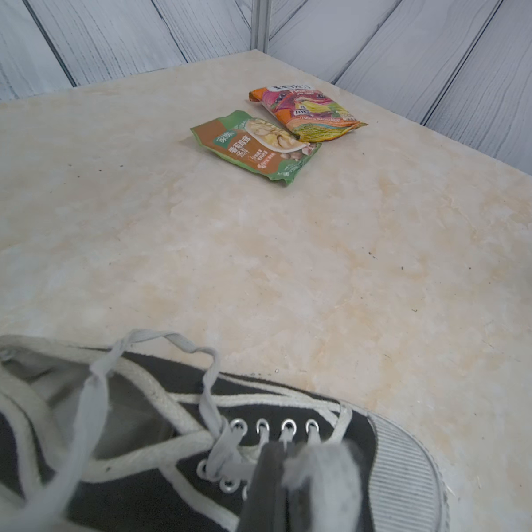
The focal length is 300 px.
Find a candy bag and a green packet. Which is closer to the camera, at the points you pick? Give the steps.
Candy bag: pixel (311, 115), depth ≈ 43.1 cm
Green packet: pixel (255, 145), depth ≈ 38.2 cm
Comparison: 38.2 < 43.1
Closer to the camera: green packet
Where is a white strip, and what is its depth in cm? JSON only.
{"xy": [187, 492], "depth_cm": 11.2}
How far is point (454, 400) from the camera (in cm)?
22.9
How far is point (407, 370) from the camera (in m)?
0.24
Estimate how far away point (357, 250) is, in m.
0.31
